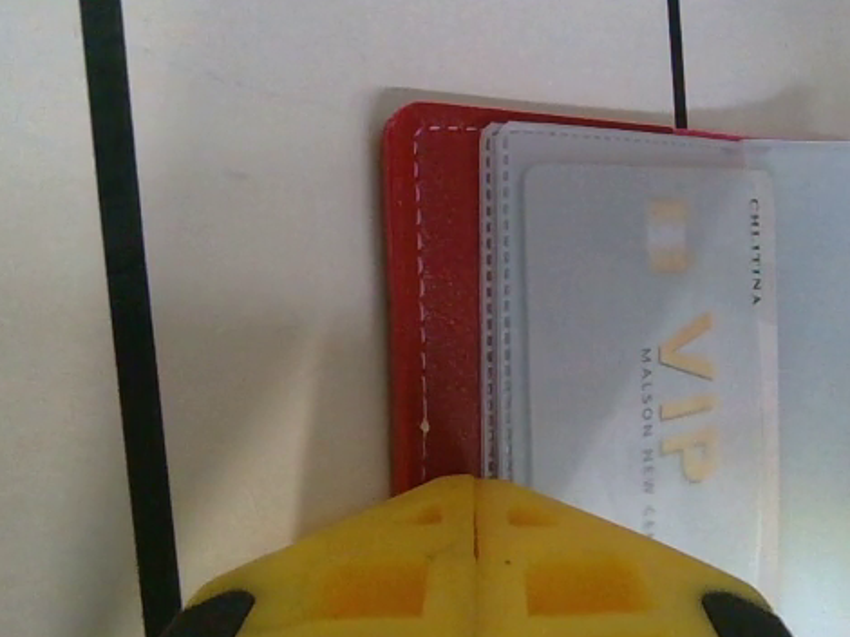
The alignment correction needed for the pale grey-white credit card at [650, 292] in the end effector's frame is 2.7 centimeters to the right and 2.1 centimeters up.
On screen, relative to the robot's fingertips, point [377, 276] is higher.
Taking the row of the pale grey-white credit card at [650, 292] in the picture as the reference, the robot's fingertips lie below it.
